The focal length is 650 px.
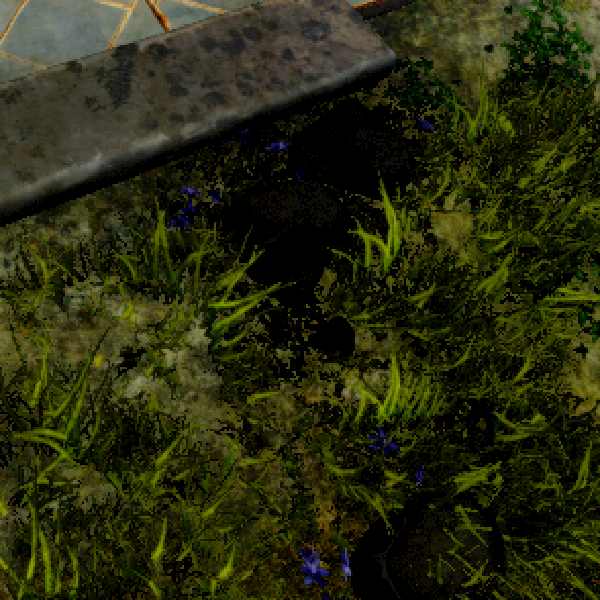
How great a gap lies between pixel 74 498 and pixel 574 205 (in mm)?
2814

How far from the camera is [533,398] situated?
342 centimetres

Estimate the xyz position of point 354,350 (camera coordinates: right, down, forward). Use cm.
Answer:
(22, 21, 328)

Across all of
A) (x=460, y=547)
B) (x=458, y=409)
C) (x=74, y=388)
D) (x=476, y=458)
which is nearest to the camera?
(x=74, y=388)

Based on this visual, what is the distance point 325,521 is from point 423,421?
64 centimetres

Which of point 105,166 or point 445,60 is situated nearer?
point 105,166

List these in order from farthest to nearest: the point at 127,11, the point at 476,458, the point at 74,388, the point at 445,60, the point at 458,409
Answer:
the point at 445,60, the point at 127,11, the point at 458,409, the point at 476,458, the point at 74,388

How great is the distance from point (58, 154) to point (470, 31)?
285 cm

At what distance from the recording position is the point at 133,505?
2584 mm

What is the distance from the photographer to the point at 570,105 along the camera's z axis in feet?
14.5

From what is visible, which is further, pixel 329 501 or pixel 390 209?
pixel 390 209

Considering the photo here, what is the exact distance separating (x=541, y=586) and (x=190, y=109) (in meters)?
2.51

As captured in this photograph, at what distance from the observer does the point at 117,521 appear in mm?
2247

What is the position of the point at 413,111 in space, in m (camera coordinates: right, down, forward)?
(0.65, -1.14, 3.99)

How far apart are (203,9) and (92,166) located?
55.1 inches

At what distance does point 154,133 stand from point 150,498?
1.73 m

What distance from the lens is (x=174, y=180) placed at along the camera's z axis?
3.46 m

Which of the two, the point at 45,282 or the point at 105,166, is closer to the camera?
the point at 45,282

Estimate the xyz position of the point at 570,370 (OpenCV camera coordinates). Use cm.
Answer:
(129, 31, 371)

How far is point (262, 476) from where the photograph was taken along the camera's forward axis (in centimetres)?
280

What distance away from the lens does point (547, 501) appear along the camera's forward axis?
321 cm

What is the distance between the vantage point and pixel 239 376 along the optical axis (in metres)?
2.97

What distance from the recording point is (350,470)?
273 cm
